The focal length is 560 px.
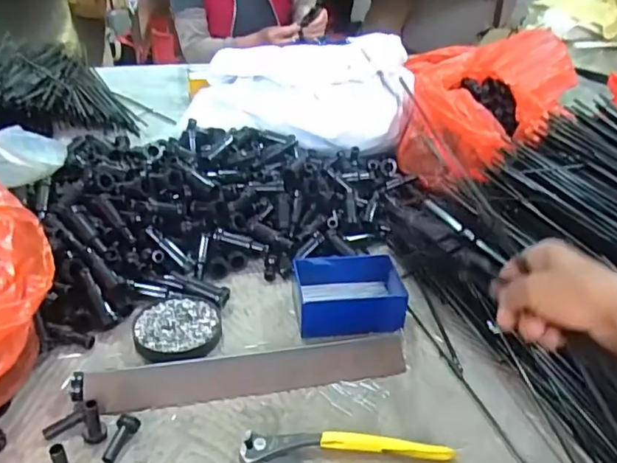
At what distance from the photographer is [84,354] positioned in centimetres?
53.7

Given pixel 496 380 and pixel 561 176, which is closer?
pixel 496 380

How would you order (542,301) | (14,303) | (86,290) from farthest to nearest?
(86,290), (14,303), (542,301)

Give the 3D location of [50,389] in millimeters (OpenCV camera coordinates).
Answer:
(-231, 141, 502)

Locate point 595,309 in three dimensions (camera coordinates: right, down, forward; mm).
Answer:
(180, 49, 348)

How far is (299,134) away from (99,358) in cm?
46.0

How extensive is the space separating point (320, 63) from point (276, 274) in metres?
0.382

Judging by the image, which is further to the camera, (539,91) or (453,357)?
(539,91)

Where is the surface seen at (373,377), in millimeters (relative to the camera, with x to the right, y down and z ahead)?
(61, 137, 524)

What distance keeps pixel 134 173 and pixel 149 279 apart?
156mm

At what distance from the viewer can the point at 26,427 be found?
46.8 cm

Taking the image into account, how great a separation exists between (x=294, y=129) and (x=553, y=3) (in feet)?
5.099

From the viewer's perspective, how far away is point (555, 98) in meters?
0.862

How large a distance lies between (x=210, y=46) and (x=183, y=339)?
141.6cm

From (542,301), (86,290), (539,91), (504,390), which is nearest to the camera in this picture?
(542,301)

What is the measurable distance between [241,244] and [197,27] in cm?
130.6

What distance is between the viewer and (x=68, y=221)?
626mm

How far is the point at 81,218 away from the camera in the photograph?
0.630 meters

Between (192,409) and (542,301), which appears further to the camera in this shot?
(192,409)

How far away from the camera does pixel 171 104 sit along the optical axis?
1.168 meters

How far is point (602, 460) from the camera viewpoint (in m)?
0.444

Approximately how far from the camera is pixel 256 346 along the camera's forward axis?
55.6 centimetres

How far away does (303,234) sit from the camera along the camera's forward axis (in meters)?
0.675
